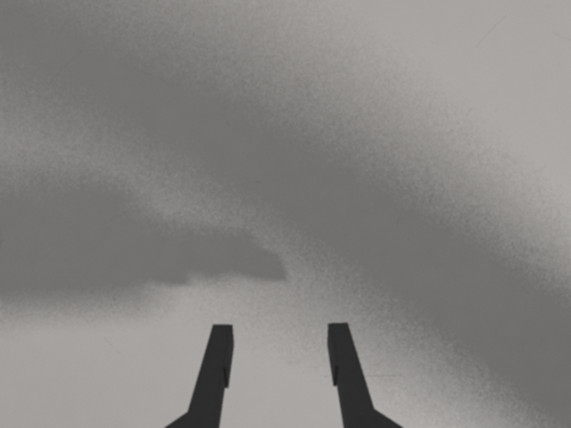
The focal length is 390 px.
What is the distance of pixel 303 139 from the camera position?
0.171 metres

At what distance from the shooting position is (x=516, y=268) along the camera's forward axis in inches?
6.97

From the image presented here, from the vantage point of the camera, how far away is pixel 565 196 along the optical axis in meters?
0.178

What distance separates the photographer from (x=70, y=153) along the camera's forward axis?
0.166 m

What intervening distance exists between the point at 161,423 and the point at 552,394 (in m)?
0.175

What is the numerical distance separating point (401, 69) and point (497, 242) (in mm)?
88

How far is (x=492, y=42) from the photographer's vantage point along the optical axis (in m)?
0.175

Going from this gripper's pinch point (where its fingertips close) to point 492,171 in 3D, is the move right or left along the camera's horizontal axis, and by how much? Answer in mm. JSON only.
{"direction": "right", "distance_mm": 94}

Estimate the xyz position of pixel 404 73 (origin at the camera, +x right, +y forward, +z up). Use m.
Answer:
(0.052, 0.173, 0.062)

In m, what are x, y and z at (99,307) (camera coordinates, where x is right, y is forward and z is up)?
(-0.079, 0.167, -0.040)

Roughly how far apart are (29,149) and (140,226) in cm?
5.6

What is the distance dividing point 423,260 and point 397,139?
0.055 meters

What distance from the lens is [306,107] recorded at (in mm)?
171

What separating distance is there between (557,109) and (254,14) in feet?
0.462

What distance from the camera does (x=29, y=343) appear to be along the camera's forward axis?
0.166 meters

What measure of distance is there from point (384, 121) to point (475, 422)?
0.461 ft

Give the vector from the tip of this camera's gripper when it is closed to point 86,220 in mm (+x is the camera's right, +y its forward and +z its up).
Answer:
(-82, 25, 40)

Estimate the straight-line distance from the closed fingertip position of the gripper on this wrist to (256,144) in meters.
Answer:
0.079

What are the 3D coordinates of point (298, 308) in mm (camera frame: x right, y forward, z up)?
(6, 172, -41)

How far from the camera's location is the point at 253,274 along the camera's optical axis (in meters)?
0.171

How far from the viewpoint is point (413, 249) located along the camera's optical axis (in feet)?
0.572
